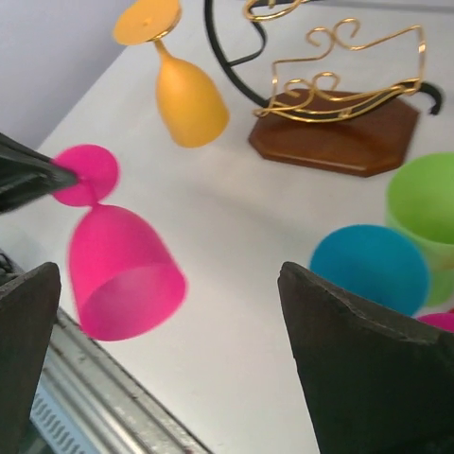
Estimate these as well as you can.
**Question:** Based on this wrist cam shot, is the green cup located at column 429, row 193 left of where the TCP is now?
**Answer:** No

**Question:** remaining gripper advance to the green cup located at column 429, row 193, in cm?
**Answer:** Roughly 13.7 cm

